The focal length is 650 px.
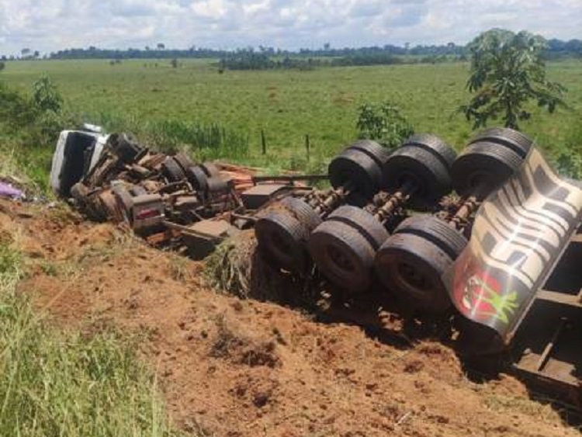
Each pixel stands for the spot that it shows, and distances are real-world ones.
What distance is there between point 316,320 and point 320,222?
104 centimetres

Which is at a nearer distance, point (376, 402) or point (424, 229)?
point (376, 402)

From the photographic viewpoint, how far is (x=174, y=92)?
6338 cm

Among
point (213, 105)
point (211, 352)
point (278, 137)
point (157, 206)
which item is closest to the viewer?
point (211, 352)

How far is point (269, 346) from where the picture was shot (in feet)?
16.3

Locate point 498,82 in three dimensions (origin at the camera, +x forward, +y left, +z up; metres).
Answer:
(9.82, -3.16, 2.07)

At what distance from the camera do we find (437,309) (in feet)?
19.2

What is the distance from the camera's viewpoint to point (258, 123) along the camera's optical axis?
3578 cm

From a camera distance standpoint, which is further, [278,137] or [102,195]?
[278,137]

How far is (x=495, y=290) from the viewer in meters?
5.66

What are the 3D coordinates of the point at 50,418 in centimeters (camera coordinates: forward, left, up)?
(348, 130, -108)

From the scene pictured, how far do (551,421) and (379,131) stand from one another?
988cm

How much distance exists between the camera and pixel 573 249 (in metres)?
6.39

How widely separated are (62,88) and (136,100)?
22.9m

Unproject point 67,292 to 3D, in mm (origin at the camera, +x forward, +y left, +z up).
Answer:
(6254, 2163, -715)

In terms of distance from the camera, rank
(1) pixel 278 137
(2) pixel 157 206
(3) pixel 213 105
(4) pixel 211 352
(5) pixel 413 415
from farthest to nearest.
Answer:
1. (3) pixel 213 105
2. (1) pixel 278 137
3. (2) pixel 157 206
4. (4) pixel 211 352
5. (5) pixel 413 415

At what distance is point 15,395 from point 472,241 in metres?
3.84

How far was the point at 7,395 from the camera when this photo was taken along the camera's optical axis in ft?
11.2

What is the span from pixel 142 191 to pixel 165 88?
62.6 meters

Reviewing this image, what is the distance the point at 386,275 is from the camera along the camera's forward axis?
19.7ft

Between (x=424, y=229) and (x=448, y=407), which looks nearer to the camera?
(x=448, y=407)

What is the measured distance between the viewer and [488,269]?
582 centimetres

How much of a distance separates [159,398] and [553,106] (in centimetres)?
811
